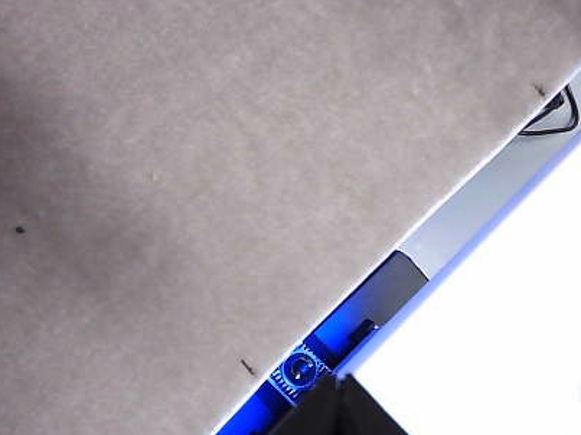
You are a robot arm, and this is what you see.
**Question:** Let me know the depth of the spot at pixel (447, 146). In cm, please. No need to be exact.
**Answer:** about 33 centimetres

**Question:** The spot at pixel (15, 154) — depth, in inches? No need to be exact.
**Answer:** about 11 inches

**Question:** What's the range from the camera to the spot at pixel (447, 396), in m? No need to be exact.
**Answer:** about 0.30 metres

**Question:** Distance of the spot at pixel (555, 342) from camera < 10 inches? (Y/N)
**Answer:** N

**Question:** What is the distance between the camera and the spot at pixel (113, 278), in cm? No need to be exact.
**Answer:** about 28 centimetres

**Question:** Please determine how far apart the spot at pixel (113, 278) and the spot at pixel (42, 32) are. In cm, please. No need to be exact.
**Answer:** about 11 centimetres

